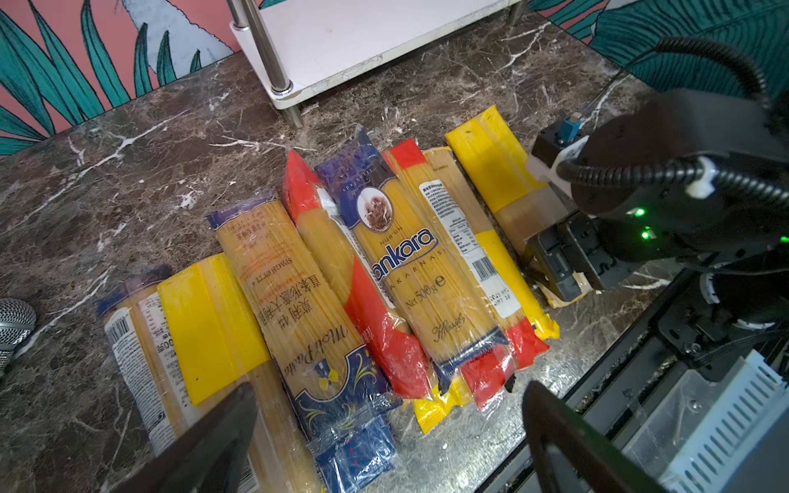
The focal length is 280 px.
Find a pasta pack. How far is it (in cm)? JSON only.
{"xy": [335, 382], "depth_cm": 24.0}
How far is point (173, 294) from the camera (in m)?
0.305
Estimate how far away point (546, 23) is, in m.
0.532
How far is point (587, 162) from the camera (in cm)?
18.0
